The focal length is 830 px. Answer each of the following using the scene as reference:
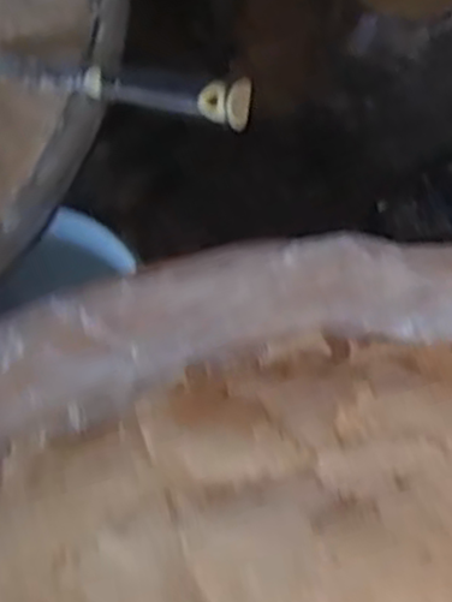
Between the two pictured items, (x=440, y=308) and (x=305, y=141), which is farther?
(x=305, y=141)

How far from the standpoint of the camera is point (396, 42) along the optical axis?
0.99m

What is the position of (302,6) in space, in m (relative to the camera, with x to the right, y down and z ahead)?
(0.091, -0.352, 0.958)

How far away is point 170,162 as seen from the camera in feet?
3.04

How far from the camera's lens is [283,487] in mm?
483

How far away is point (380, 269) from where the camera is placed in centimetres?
47.1

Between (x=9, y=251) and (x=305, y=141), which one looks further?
(x=305, y=141)

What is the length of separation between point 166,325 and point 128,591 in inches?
5.72

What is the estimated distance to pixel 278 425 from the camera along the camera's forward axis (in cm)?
49.1

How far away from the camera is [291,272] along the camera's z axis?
1.552 ft

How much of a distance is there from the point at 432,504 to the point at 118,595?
0.18 metres

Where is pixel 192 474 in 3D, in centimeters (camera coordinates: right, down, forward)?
(-1.8, 9.5, 48.3)

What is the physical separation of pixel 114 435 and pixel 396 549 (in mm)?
171

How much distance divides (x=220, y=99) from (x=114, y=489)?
0.23 meters

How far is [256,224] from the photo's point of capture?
0.96 metres

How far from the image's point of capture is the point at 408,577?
478 mm

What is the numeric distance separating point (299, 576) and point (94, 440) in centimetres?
13.8

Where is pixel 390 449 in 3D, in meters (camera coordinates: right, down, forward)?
(0.094, 0.084, 0.486)

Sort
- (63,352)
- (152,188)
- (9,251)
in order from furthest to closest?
(152,188) > (9,251) > (63,352)

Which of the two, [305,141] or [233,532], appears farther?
[305,141]

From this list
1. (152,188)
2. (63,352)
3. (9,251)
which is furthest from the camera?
(152,188)

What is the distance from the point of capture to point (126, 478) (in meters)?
0.48

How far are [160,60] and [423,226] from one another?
346mm
